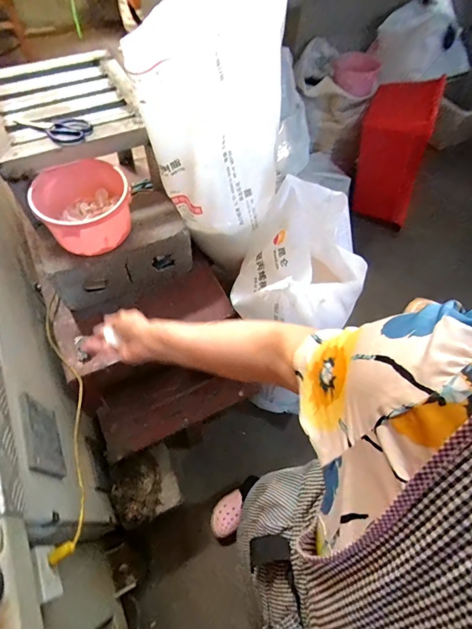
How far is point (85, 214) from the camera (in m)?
0.835
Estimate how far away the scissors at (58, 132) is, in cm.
86.1
